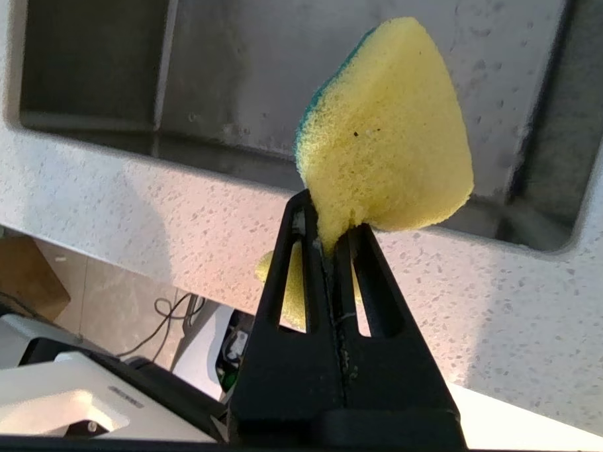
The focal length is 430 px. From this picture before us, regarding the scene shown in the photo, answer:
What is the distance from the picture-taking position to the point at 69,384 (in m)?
0.38

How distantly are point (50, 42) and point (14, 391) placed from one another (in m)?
0.35

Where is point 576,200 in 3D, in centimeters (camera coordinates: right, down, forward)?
(17.5, -1.7, 27.9)

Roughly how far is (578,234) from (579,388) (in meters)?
0.10

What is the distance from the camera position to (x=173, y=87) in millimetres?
600

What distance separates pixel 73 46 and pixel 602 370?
57.0 centimetres

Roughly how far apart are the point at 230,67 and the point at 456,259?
1.359ft

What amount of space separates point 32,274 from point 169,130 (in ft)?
4.26

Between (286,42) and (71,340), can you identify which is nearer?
(71,340)

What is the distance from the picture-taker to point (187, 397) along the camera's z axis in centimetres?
48.0

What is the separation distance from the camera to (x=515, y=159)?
46.3 centimetres

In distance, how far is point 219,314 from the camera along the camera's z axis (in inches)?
43.45

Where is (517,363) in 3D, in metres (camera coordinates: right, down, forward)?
(0.138, 0.088, 0.279)

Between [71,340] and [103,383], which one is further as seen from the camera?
[71,340]

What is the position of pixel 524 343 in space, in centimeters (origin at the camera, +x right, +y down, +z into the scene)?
(14.1, 7.4, 27.7)

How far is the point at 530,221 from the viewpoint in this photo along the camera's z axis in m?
0.36

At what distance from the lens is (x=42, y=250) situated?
1.66 meters

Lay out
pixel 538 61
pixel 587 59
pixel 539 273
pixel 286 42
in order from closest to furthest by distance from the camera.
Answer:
pixel 539 273
pixel 587 59
pixel 538 61
pixel 286 42

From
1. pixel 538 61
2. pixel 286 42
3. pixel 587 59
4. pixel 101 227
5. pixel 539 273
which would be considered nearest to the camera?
pixel 539 273

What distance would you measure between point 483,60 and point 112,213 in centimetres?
41.0

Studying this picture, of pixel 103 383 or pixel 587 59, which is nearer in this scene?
pixel 587 59

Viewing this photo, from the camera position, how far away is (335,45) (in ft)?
1.69

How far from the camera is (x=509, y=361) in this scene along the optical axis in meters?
0.28
